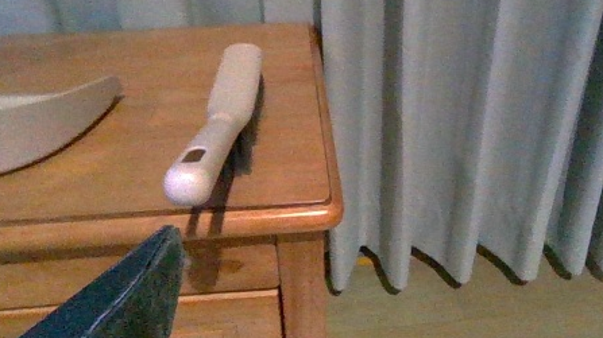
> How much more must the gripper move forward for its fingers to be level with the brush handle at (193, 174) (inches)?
6.7
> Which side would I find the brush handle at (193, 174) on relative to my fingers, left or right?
left
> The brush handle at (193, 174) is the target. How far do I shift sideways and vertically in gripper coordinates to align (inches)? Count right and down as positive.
-3.8, 4.1
